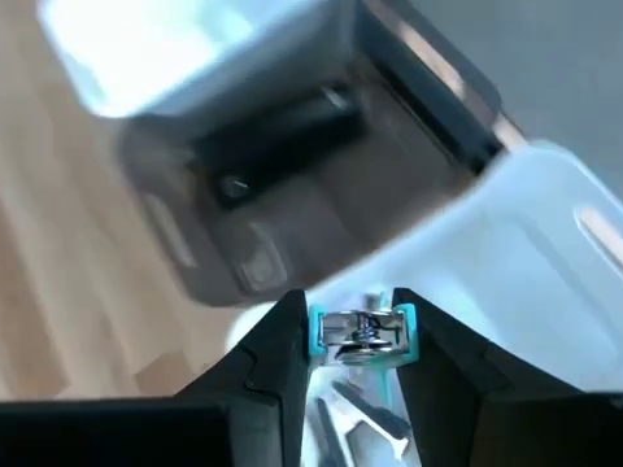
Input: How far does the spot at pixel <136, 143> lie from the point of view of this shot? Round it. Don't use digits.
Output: Ten inches.
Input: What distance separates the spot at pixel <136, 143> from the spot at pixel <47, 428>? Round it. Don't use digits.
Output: Ten inches.
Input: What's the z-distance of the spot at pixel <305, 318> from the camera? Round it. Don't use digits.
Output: Three inches.
